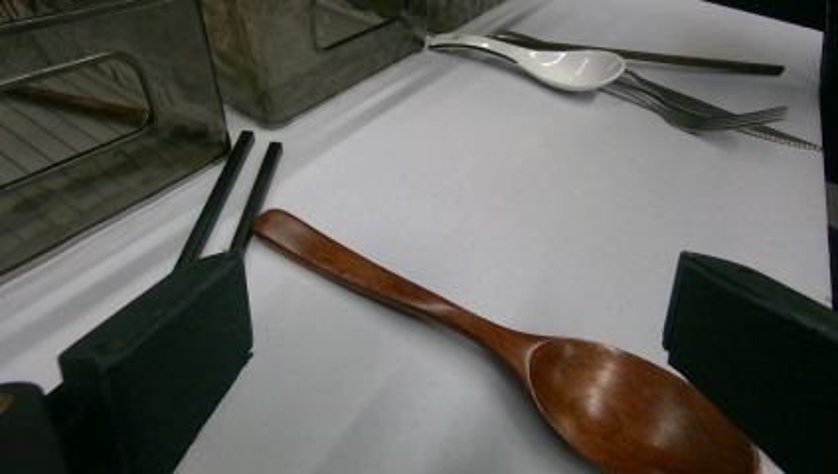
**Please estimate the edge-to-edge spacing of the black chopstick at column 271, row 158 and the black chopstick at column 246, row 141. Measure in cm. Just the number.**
1

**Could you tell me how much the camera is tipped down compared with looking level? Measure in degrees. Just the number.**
47

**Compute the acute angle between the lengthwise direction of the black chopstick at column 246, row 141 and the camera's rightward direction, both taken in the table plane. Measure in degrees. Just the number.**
88

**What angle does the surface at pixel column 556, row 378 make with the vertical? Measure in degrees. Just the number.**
76

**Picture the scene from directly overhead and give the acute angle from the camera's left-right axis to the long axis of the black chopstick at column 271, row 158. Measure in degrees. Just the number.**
90

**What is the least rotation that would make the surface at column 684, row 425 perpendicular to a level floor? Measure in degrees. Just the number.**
77

